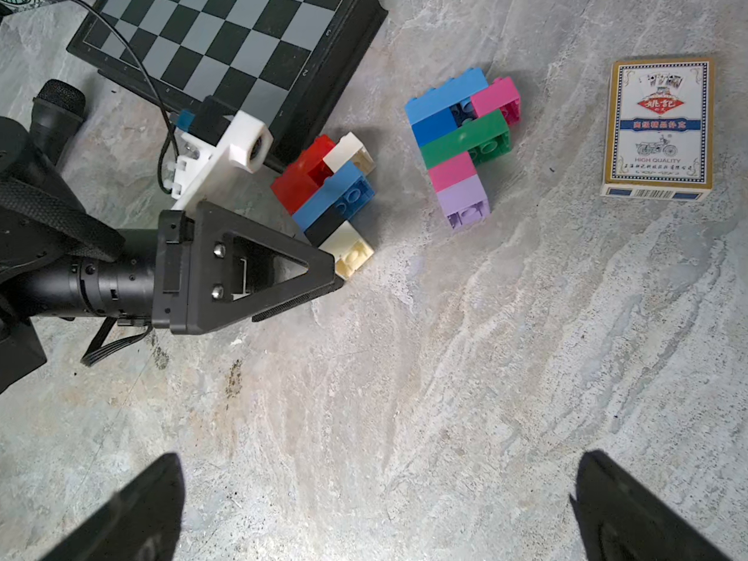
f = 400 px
Give me the fingertip distance to the black cylinder at (82, 286).
Approx. 23.0 centimeters
Report the distance the chessboard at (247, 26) lies ahead of the fingertips along the gripper's heading.
Approx. 36.3 centimeters
side-to-side offset of the chessboard from fingertips
12.5 centimeters to the left
